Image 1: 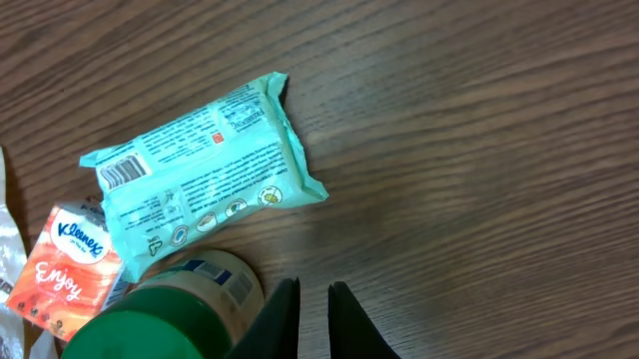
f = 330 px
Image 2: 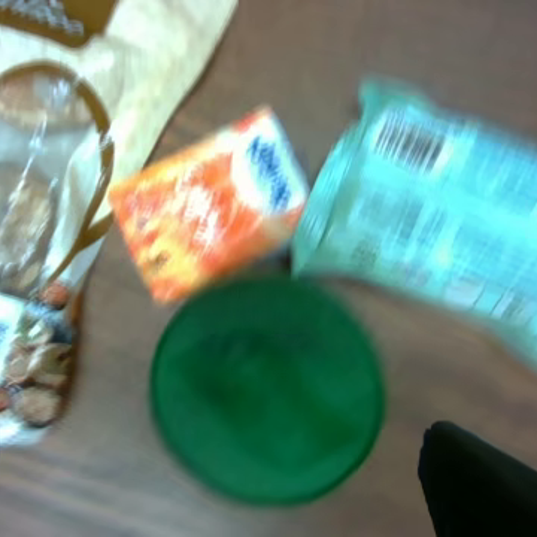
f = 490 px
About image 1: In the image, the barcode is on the left.
